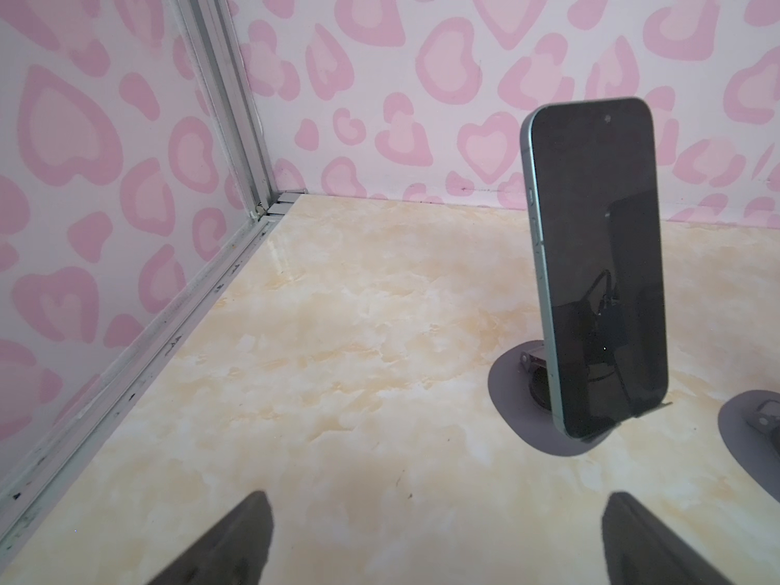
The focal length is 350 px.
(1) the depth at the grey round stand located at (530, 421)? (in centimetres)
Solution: Approx. 22.6 cm.
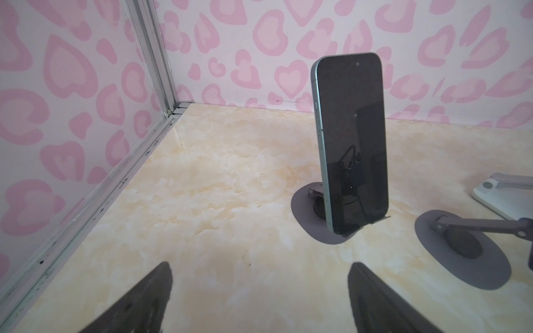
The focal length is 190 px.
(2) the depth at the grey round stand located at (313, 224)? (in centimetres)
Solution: Approx. 22.6 cm.
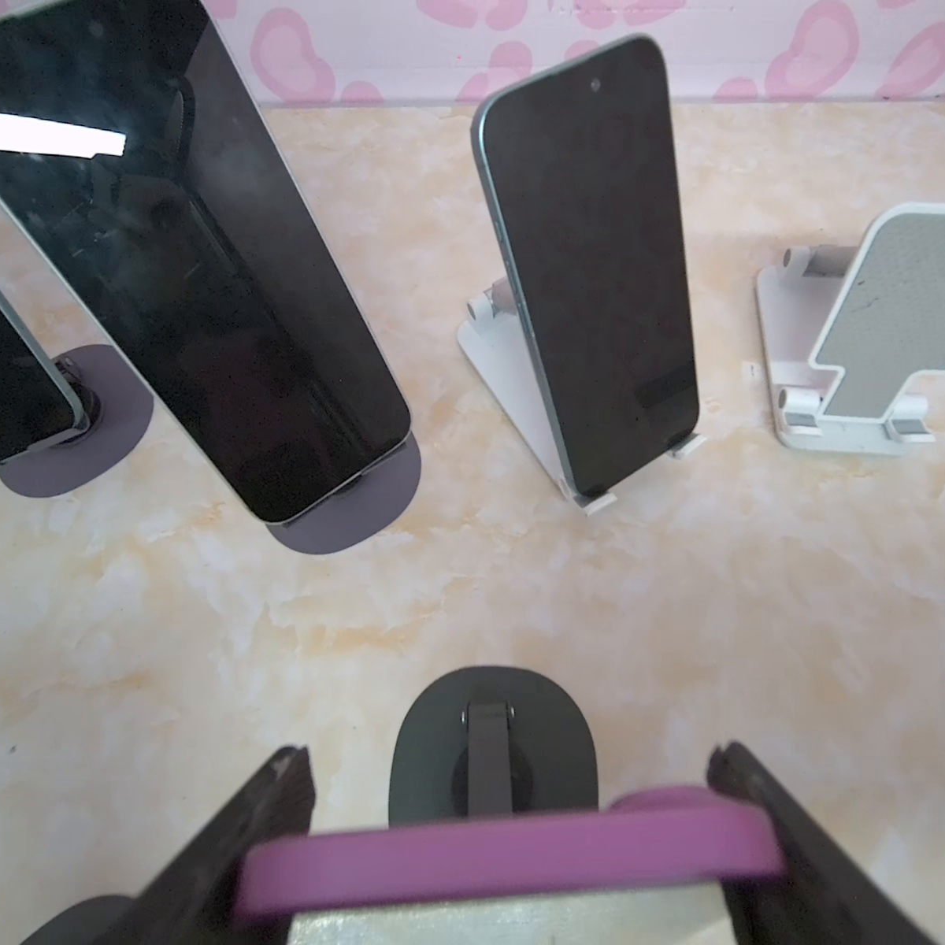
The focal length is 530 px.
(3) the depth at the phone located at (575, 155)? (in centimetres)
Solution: Approx. 17.1 cm.
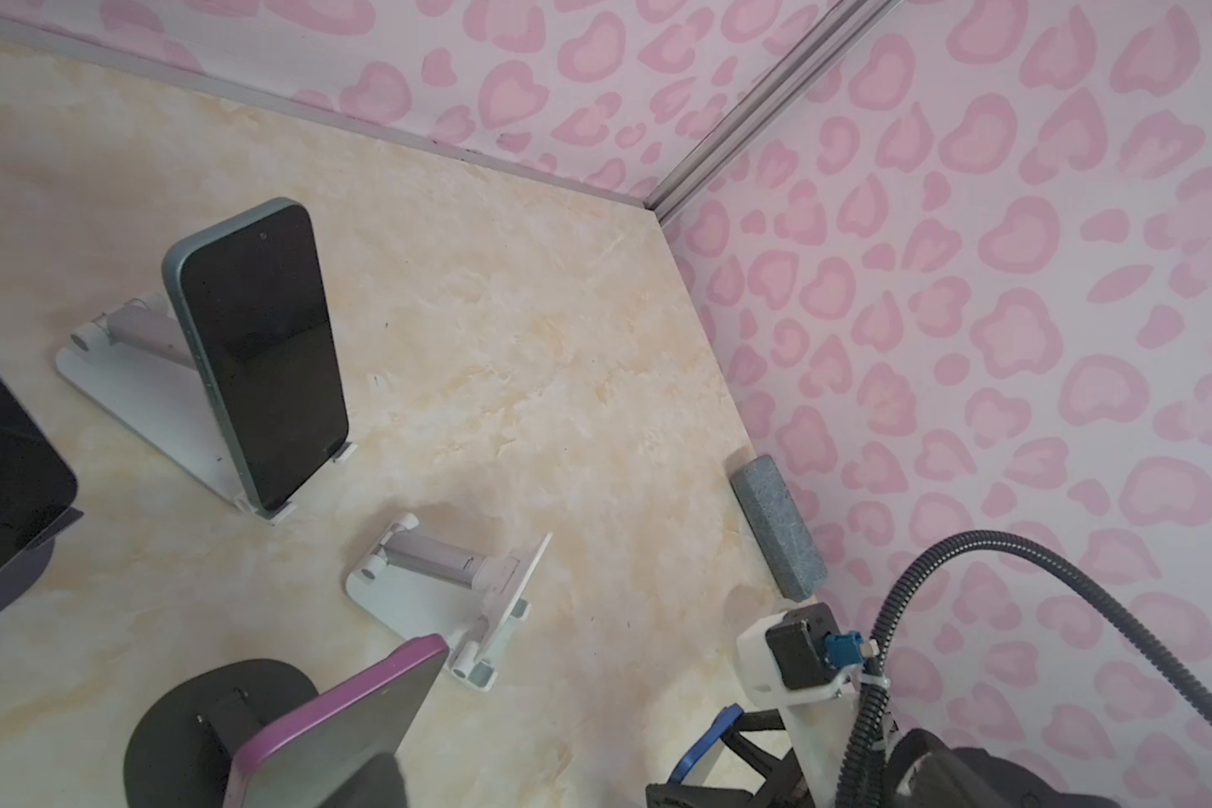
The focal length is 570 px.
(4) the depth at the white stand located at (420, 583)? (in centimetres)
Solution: Approx. 37.1 cm.
